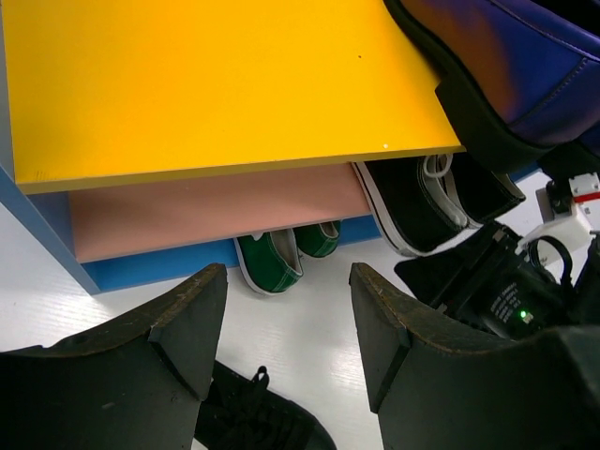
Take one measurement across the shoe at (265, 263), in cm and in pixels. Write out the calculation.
Actual size ≈ 7.2 cm
Opposite edges: (241, 269), (298, 256)
Apparent size = sqrt((298 - 241)^2 + (269 - 256)^2) = 58 px
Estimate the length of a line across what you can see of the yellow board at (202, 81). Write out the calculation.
Actual size ≈ 28.5 cm
Opposite edges: (10, 97), (426, 64)
Apparent size = sqrt((426 - 10)^2 + (97 - 64)^2) = 417 px
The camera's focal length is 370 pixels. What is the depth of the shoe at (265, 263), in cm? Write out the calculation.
Distance = focal length * actual size / apparent size = 370 * 7.2 / 58 = 45.9 cm
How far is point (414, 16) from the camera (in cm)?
29.5
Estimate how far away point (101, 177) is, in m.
0.19
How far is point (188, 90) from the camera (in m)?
0.22
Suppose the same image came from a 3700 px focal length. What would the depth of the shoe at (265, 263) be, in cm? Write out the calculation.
Distance = focal length * actual size / apparent size = 3700 * 7.2 / 58 = 459.3 cm
